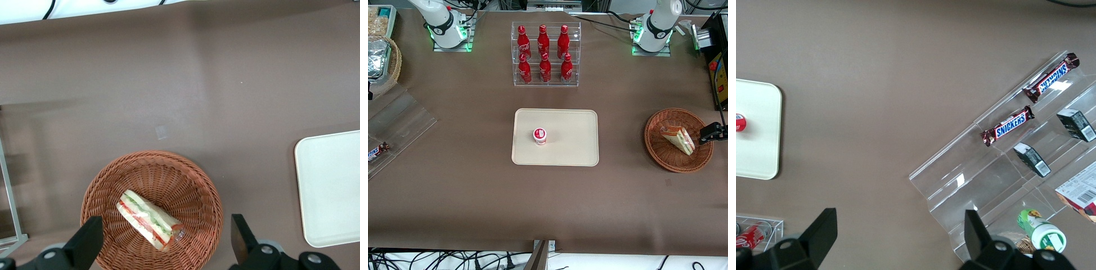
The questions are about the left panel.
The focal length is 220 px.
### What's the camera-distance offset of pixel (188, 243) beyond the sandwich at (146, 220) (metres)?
0.088

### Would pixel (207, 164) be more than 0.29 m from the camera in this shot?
Yes

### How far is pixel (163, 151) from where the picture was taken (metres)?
0.453

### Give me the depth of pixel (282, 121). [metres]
0.514

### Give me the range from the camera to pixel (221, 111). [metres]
0.510

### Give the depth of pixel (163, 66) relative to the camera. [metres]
0.504

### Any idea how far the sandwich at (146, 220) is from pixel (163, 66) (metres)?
0.335

